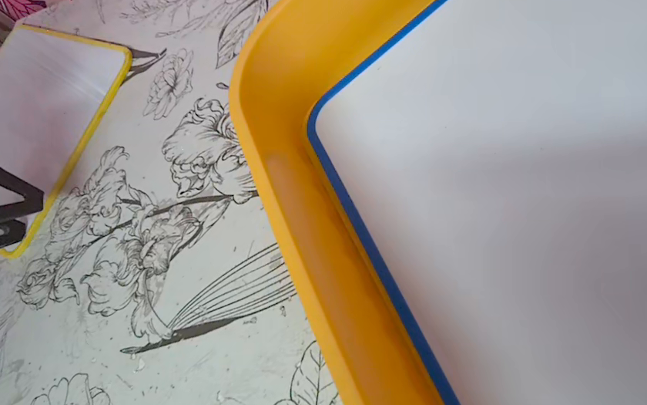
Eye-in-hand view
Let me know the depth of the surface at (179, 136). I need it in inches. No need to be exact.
16

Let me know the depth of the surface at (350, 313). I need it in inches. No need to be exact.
8

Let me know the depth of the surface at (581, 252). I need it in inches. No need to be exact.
8

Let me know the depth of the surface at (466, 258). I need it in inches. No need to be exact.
9

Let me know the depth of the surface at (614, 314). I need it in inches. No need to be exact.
8

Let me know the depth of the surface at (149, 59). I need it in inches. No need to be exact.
19

